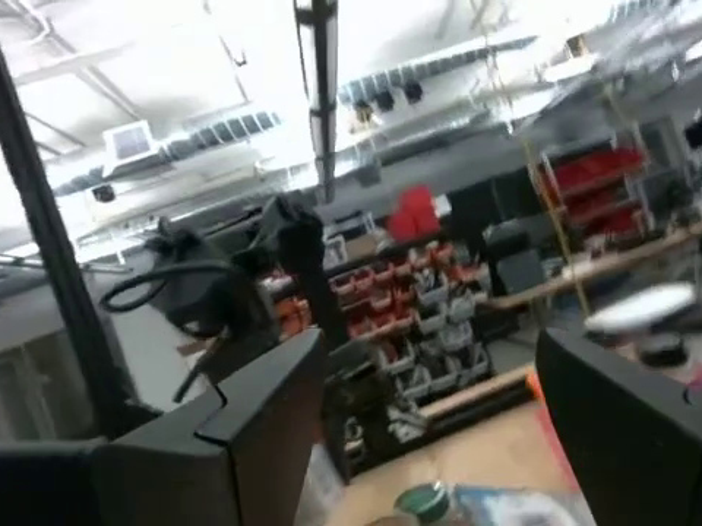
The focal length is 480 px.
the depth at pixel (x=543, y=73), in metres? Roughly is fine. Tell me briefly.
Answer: 4.8 metres, roughly.
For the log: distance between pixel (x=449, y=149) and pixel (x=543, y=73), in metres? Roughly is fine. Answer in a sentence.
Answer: The distance is about 1.2 metres.
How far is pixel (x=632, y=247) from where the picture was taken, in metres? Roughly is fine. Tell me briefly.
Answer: Around 2.4 metres.
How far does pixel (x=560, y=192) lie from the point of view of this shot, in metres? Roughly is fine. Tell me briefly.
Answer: Looks like 4.6 metres.
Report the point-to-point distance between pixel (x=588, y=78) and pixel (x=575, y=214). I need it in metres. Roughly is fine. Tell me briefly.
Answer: Around 1.6 metres, point to point.
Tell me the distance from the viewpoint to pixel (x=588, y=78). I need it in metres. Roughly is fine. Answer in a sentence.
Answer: It's about 5.0 metres away.
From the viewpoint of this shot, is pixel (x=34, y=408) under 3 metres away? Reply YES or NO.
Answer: NO
